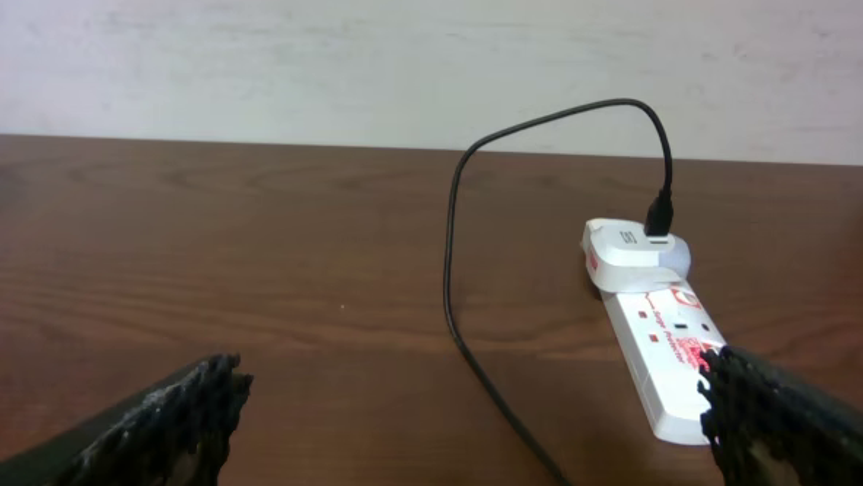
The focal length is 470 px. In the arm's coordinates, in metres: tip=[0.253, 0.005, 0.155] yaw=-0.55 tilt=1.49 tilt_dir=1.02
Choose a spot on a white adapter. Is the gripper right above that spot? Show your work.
White adapter: at (636, 263)
Where the gripper would land: below the picture
Error right in the picture ≈ 0.123 m
Error up in the picture ≈ 0.213 m
Picture right, in the arm's axes = (cos(yaw), sin(yaw)) = (cos(-0.55), sin(-0.55)) = (0.853, -0.523)
Picture up, in the arm's axes = (-sin(yaw), cos(yaw)) = (0.523, 0.853)
Move = error right × picture right + error up × picture up = 0.123 × (0.853, -0.523) + 0.213 × (0.523, 0.853) = (0.216, 0.117) m
Goal = tip + move = (0.253, 0.005) + (0.216, 0.117) = (0.469, 0.122) m
Length of the move = √(0.216² + 0.117²) = 0.246 m
Lined up (within 0.02 m)? 0.246 ≥ 0.02, so no
